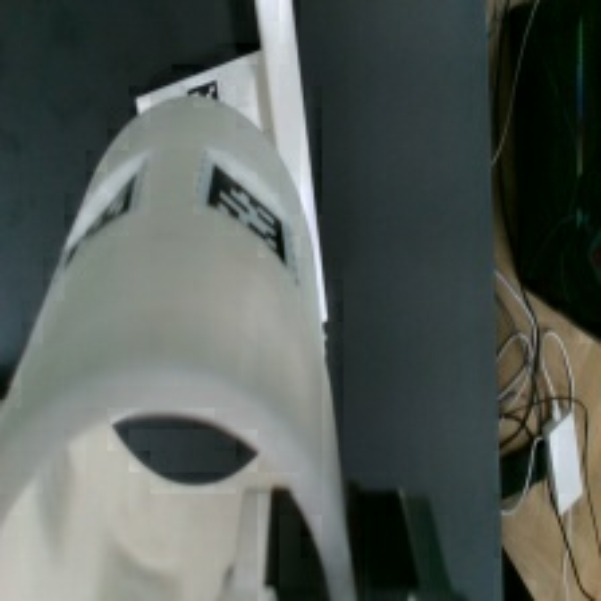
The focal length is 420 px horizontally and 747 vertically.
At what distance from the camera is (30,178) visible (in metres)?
0.286

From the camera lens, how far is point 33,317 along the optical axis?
29.9cm

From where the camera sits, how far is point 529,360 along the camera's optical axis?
107.3 centimetres

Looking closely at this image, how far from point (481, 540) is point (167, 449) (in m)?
0.281

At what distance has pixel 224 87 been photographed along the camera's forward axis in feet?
0.930

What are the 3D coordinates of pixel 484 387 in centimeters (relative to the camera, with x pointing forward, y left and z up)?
(36.7, -15.5, -4.5)

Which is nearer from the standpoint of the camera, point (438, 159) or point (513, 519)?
point (438, 159)

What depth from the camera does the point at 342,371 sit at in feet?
1.126

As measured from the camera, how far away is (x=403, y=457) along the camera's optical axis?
364mm

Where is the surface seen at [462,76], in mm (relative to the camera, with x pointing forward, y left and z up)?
(324, -120, 94)

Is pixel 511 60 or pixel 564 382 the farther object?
pixel 564 382

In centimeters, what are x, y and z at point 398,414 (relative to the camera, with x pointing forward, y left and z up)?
(35.7, -7.9, -5.6)

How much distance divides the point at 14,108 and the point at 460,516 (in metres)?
0.391

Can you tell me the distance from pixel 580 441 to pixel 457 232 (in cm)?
101.7

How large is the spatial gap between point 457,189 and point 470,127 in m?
0.028

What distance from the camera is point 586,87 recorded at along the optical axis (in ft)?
2.676

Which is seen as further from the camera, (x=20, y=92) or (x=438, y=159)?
(x=438, y=159)

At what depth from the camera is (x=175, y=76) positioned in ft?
0.956

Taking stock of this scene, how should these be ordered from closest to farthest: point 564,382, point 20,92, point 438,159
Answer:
point 20,92 → point 438,159 → point 564,382

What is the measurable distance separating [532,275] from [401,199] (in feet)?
2.752

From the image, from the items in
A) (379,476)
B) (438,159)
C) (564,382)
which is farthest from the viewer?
(564,382)

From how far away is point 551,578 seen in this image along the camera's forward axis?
1152mm

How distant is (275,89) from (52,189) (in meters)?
0.157
